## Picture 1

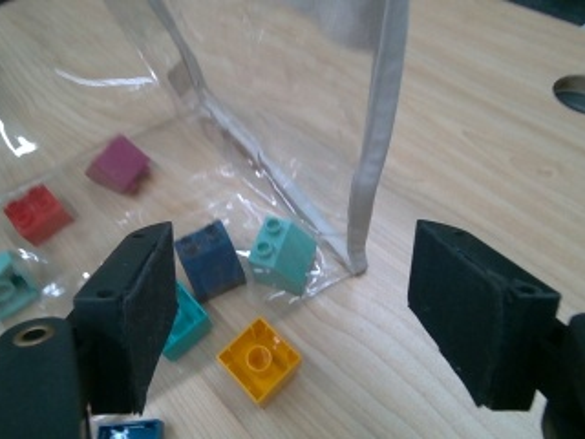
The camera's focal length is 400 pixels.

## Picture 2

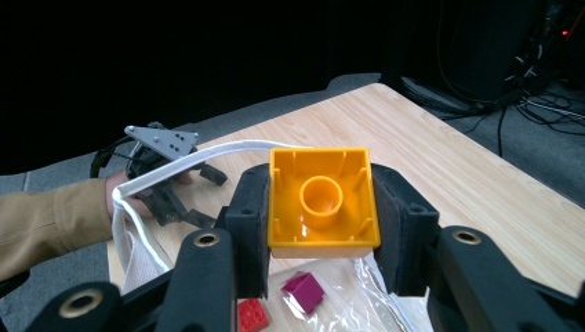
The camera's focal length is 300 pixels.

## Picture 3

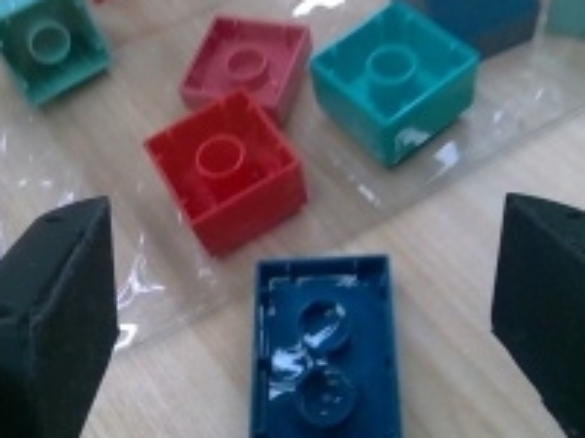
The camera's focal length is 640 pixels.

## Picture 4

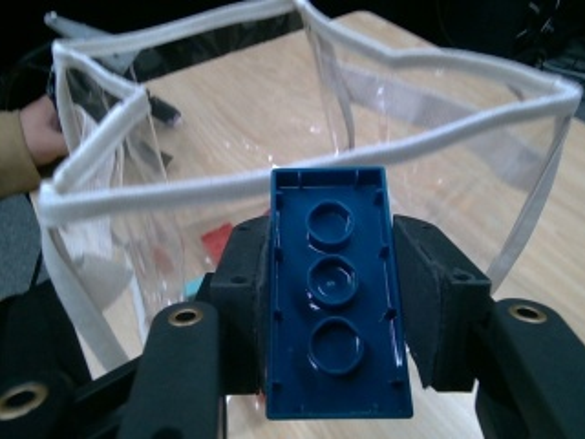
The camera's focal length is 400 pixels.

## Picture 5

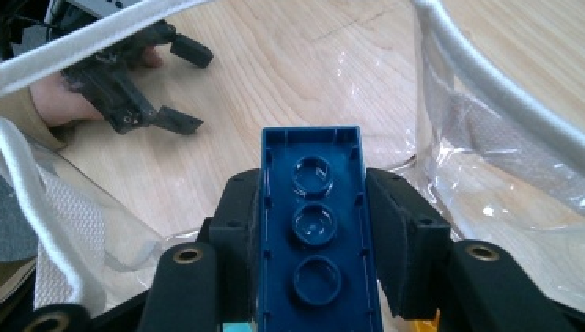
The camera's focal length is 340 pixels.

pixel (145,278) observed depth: 27.0 centimetres.
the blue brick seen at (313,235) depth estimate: 9.4 centimetres.
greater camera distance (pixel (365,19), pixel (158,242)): Pixel (365,19).
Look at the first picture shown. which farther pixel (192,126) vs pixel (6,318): Pixel (192,126).
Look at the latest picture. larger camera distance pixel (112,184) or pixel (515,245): Pixel (112,184).
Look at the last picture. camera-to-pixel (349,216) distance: 9.8 centimetres.
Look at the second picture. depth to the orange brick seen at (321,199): 10.3 centimetres.
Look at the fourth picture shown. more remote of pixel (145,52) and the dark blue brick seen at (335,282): Pixel (145,52).
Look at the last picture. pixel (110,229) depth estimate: 29.2 centimetres.
